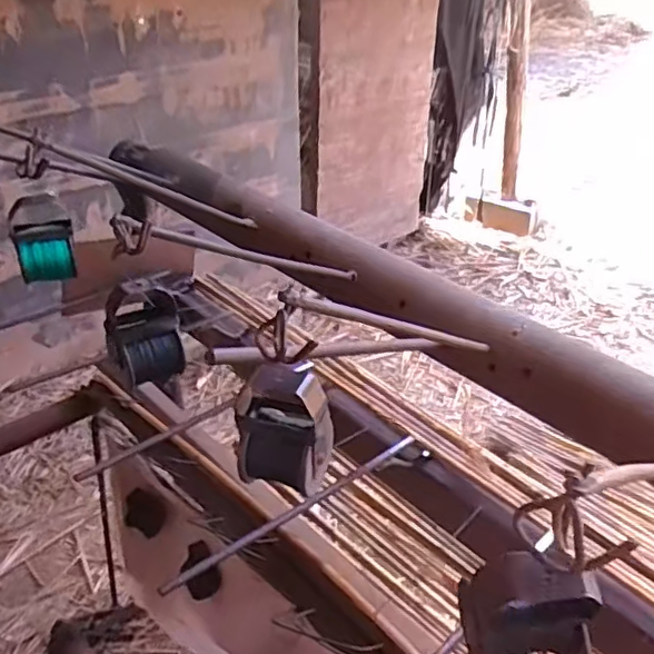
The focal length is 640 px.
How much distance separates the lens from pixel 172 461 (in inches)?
33.41

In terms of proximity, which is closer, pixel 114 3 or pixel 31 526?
pixel 31 526

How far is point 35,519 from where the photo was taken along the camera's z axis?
1.83 metres

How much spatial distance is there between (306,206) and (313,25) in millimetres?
714

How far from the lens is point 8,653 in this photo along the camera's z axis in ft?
4.93

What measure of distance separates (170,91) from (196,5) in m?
0.29

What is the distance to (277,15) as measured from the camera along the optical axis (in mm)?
2385

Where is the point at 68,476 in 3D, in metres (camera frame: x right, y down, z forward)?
(-0.805, 0.465, 1.999)

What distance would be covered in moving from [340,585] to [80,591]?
1201 millimetres

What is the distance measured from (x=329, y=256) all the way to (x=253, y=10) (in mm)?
1931

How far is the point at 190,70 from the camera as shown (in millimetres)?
2196

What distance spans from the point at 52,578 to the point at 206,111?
1579 millimetres

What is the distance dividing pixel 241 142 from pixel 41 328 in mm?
960

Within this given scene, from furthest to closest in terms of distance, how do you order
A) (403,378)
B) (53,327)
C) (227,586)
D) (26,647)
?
(403,378)
(53,327)
(26,647)
(227,586)

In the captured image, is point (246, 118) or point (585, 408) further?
point (246, 118)

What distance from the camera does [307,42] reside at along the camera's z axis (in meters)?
2.56

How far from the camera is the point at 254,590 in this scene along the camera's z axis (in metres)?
0.90

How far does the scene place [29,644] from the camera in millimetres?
1517

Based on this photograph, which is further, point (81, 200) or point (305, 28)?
point (305, 28)

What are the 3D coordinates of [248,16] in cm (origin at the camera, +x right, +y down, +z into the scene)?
(-28.0, -111.1, 229.6)

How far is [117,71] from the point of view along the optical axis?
2.05 m

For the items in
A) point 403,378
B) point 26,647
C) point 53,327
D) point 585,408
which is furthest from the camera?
point 403,378

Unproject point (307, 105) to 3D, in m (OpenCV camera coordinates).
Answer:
(-0.081, -0.924, 2.676)
